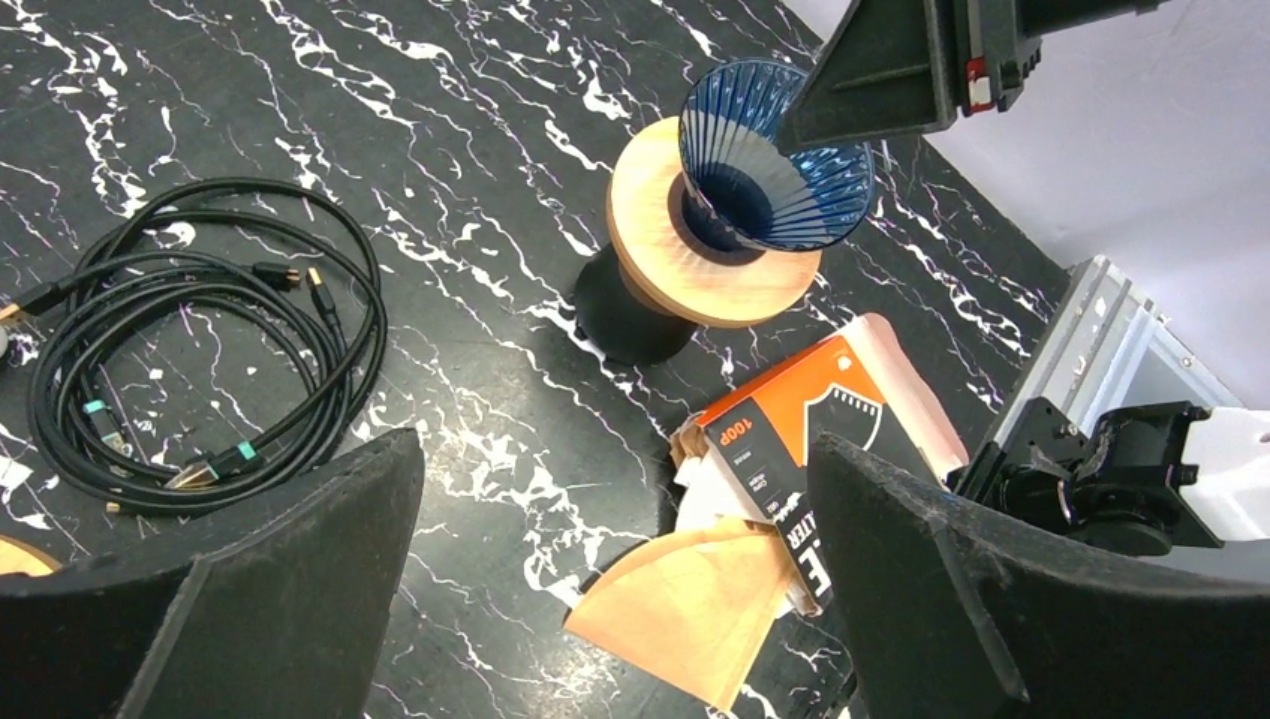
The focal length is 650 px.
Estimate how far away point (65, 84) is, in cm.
39.9
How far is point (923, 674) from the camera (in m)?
0.093
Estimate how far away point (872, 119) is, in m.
0.264
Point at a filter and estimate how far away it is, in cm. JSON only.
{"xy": [769, 201], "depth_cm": 34.2}
